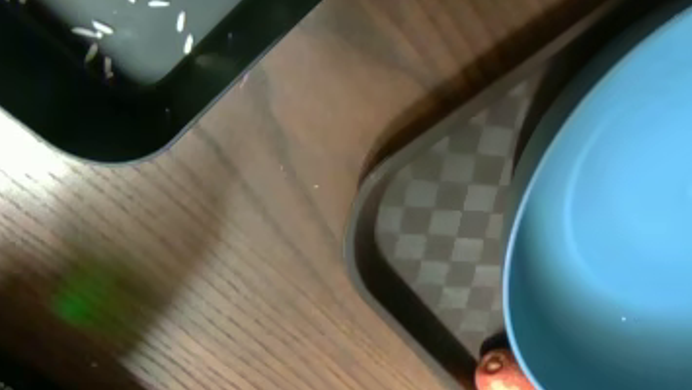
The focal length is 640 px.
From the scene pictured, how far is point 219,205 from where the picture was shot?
0.24m

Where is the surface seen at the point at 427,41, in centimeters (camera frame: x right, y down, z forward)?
(2.9, -5.3, 22.3)

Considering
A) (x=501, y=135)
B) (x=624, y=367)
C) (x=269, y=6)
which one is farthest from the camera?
(x=624, y=367)

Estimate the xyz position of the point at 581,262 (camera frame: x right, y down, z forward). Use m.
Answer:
(0.103, 0.029, 0.267)

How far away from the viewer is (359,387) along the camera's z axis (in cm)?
29.6

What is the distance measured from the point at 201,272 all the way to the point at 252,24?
10.3cm

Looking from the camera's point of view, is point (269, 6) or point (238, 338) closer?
point (269, 6)

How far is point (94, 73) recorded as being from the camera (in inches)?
8.31

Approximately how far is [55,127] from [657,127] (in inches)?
8.32

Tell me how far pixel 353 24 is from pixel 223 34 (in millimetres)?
43

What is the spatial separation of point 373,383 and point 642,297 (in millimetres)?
131

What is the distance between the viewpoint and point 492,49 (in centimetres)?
22.7

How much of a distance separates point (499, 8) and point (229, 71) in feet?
0.31

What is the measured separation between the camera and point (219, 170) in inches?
9.31

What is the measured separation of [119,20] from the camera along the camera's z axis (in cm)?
20.5

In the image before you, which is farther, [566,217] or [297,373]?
[297,373]

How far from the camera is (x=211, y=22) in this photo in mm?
208

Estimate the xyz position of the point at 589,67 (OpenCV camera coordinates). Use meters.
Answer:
(0.088, -0.046, 0.225)

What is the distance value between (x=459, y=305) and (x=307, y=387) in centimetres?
8.0

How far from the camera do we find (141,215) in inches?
9.49

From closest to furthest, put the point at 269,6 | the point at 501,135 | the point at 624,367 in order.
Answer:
1. the point at 269,6
2. the point at 501,135
3. the point at 624,367

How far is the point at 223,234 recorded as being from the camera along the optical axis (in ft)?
0.82

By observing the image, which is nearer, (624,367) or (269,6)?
(269,6)
